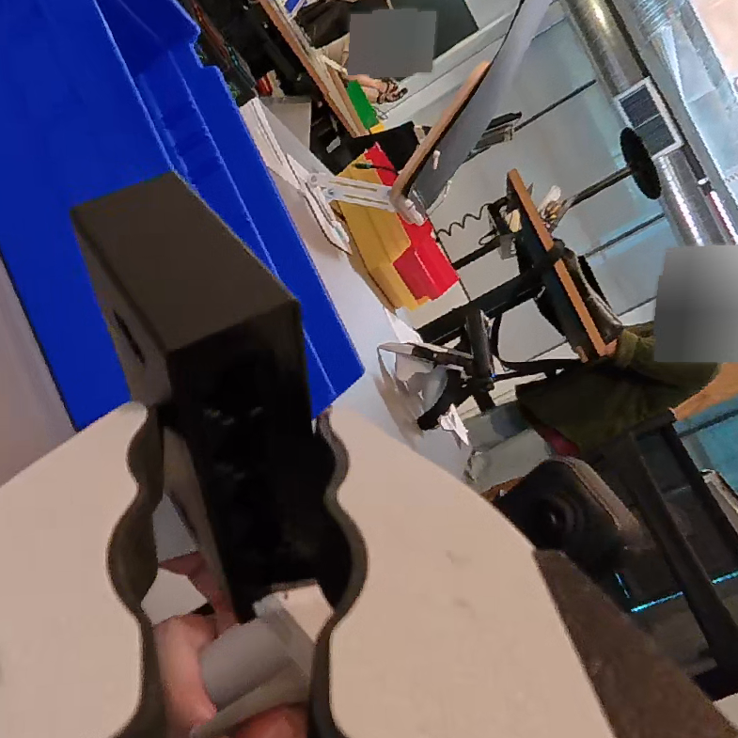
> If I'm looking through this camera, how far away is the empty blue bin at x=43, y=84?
About 35 cm
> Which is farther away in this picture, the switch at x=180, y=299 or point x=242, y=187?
Point x=242, y=187
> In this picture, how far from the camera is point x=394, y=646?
About 8 cm
